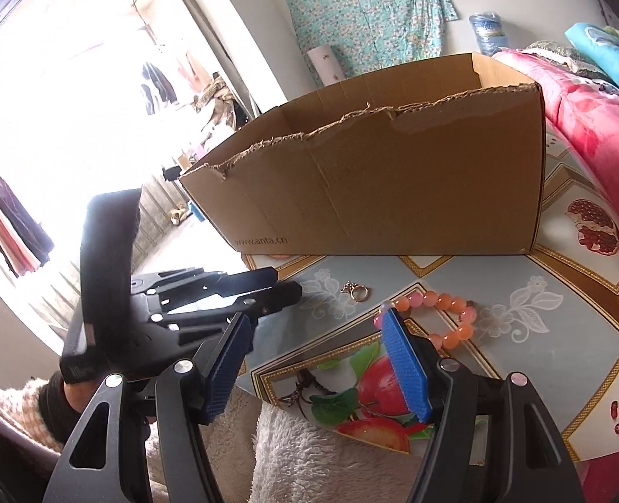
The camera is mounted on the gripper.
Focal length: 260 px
- What's the camera's distance to the surface at (187,377)? Round it.
- ~3 in.
- What's the camera's distance to the white fleecy cloth seen at (316,469)? Round it.
- ~4 in.
- What's the camera's distance to the surface at (293,167)? Round it.
- ~6 in.
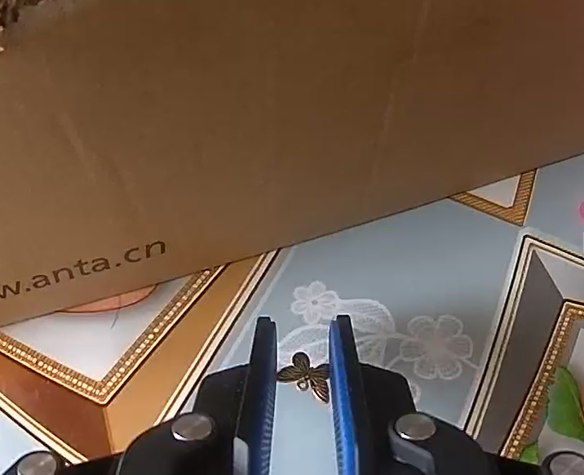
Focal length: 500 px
- What's the camera's distance to the table seen at (430,213)? Round it.
- ~7 in.
- What's the camera's distance to the small bronze butterfly ornament seen at (307,375)? Round it.
- ~5 in.
- What's the camera's distance to the surface at (451,365)? Round it.
- ~6 in.
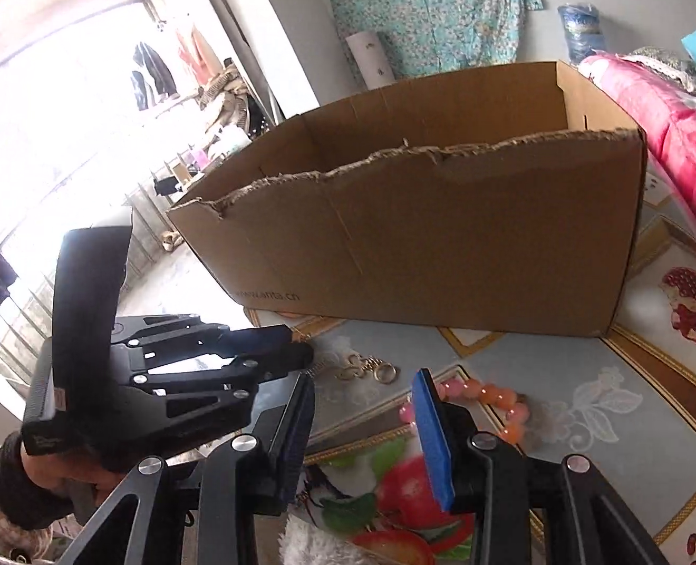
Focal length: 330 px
- What's the camera's distance to the surface at (235,393)? Round it.
- ~6 in.
- What's the camera's distance to the table seen at (601,376)? Round it.
- ~5 in.
- What's the camera's distance to the surface at (130,170)? Round it.
- ~79 in.
